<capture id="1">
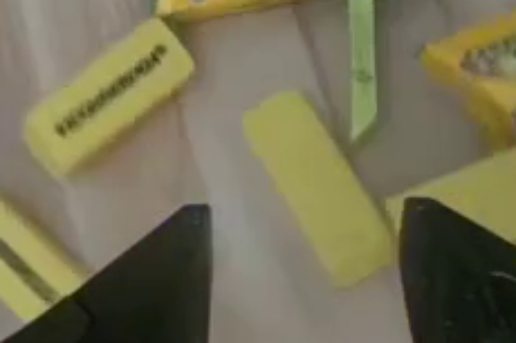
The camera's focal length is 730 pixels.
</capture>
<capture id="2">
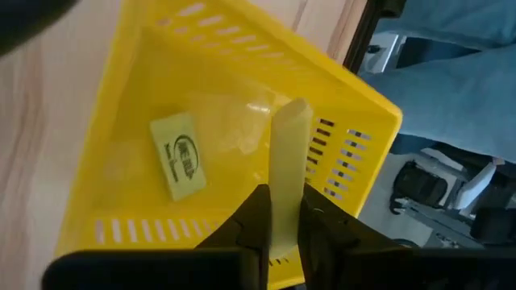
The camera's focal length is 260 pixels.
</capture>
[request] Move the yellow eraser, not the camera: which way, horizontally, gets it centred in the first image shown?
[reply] right
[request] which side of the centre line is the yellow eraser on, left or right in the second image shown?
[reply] left
